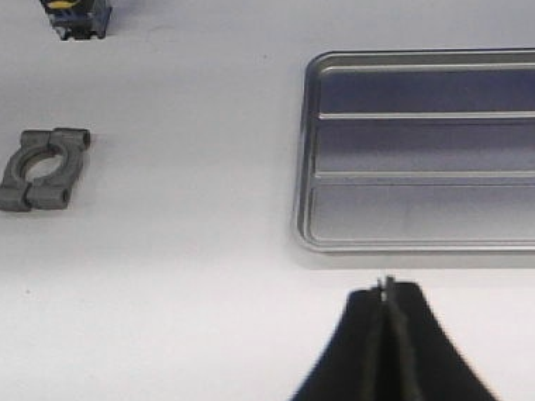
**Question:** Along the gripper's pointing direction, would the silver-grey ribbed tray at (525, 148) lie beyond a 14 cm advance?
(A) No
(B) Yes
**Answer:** B

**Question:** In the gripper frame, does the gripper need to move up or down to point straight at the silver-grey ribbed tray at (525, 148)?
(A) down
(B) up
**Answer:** A

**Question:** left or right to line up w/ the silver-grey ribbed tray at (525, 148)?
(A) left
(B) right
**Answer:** B

